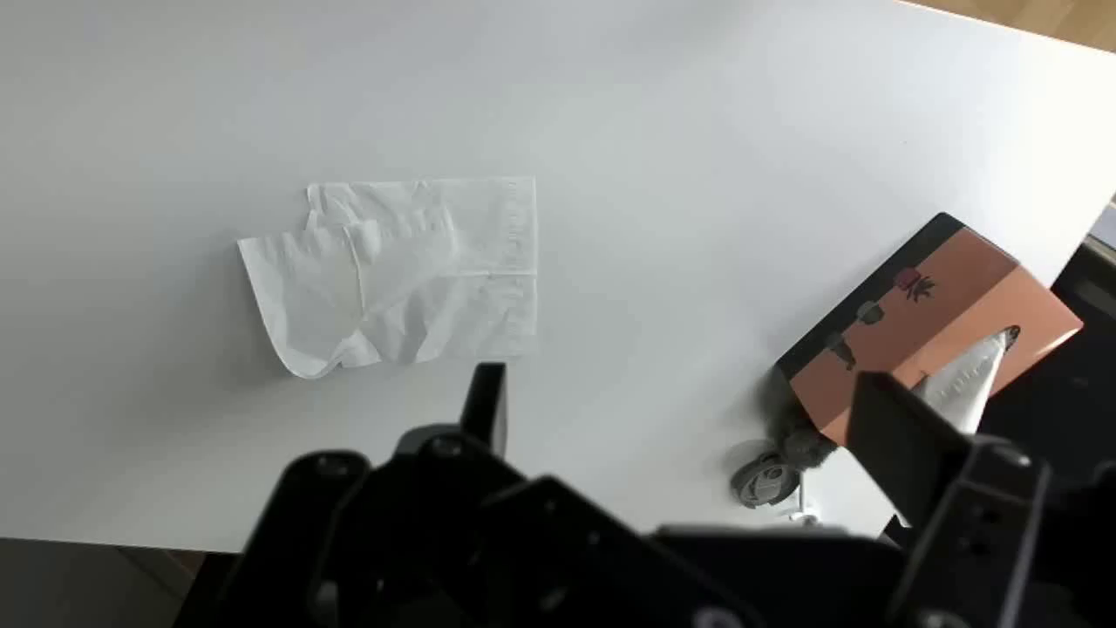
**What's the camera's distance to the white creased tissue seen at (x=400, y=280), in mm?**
about 655 millimeters

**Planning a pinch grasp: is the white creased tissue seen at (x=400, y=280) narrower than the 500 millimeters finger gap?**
yes

